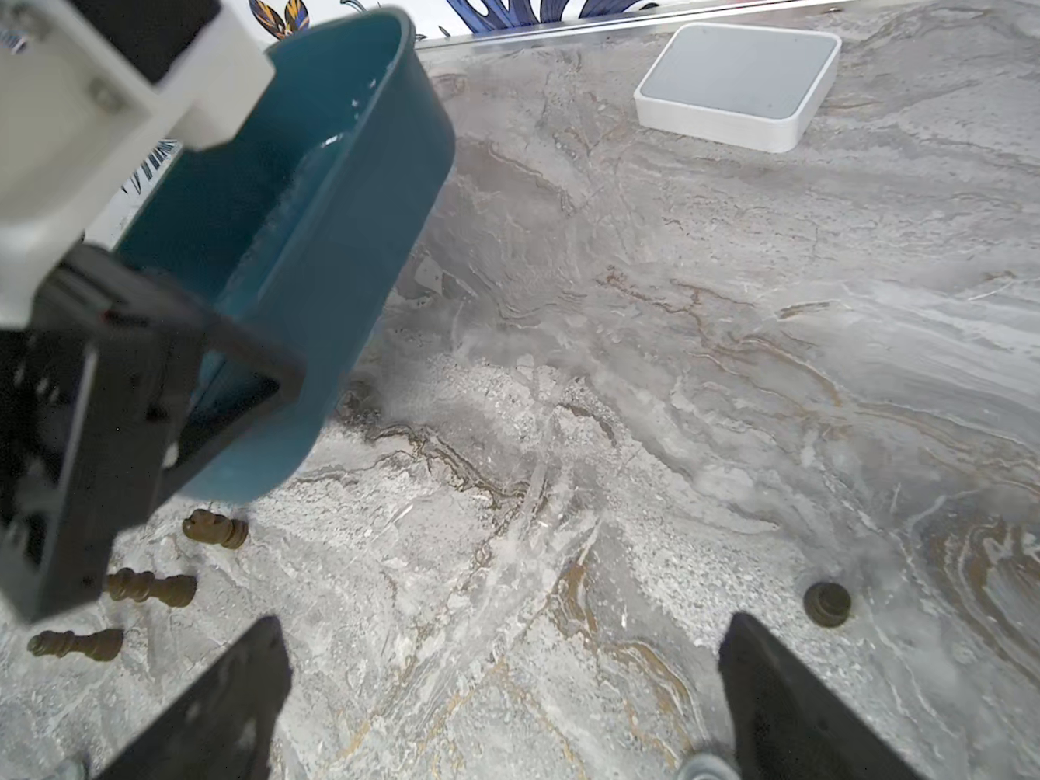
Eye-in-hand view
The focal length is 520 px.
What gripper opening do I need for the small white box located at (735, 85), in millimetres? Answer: 107 mm.
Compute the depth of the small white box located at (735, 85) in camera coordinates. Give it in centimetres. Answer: 32.1 cm.
